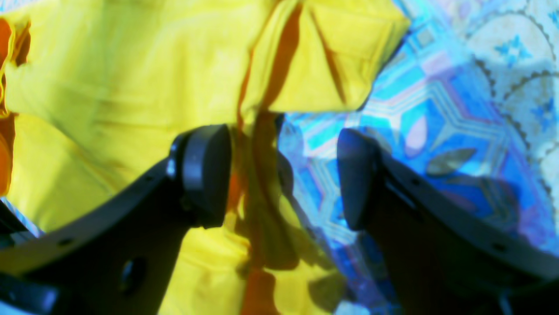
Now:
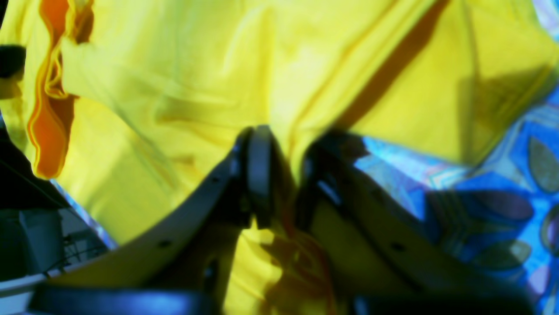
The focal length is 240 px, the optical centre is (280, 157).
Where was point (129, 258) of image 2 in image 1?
on the gripper
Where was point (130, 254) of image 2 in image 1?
on the gripper
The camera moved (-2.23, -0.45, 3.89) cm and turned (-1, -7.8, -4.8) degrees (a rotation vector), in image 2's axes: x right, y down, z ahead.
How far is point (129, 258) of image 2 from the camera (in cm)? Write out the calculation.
Same point in image 1: it moves with the camera, so can't triangulate
Depth ≈ 5.1 cm
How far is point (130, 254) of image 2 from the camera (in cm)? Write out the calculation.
Same point in image 1: it moves with the camera, so can't triangulate
Depth ≈ 5.2 cm
